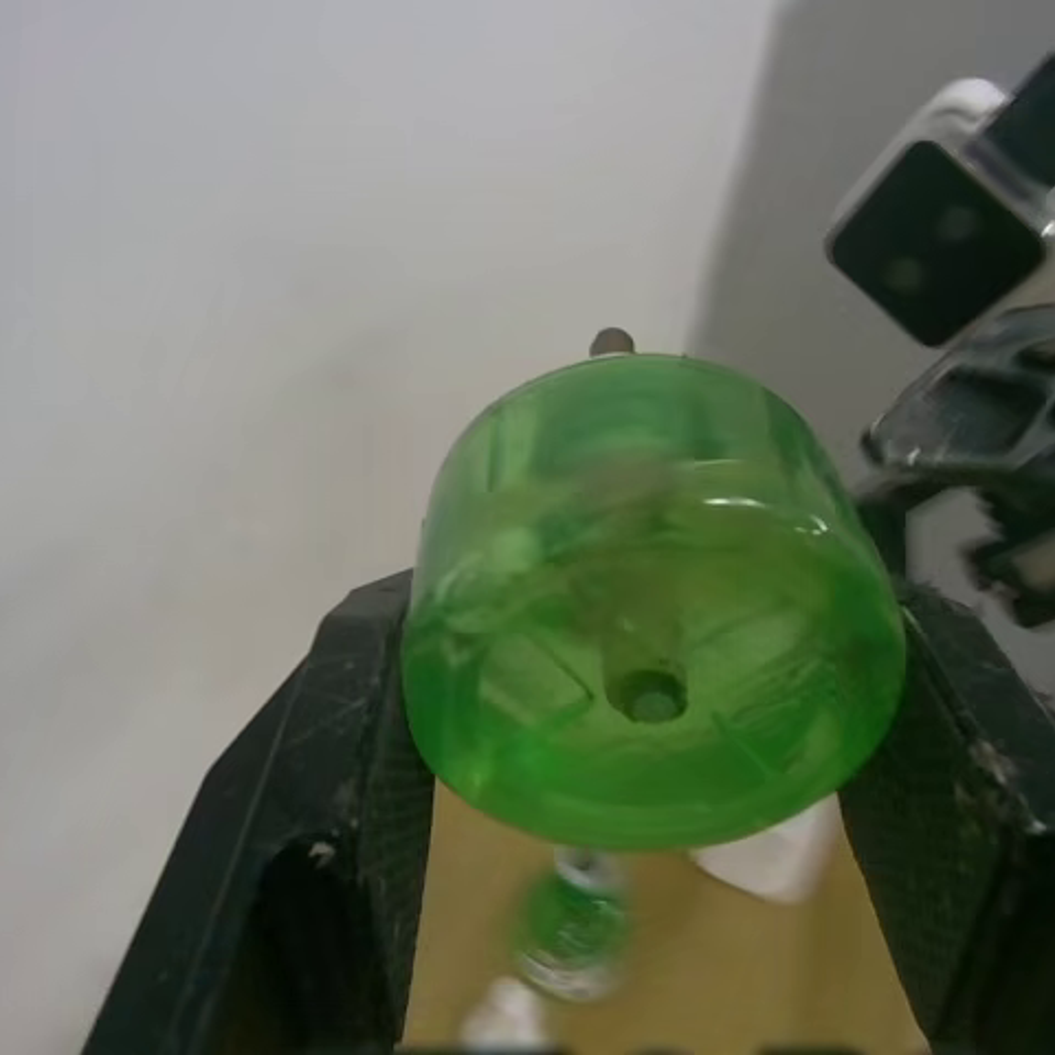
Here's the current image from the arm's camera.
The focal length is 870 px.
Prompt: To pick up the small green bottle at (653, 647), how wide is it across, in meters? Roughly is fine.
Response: 0.04 m

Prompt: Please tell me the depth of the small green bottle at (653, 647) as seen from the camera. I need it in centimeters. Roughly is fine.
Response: 7 cm

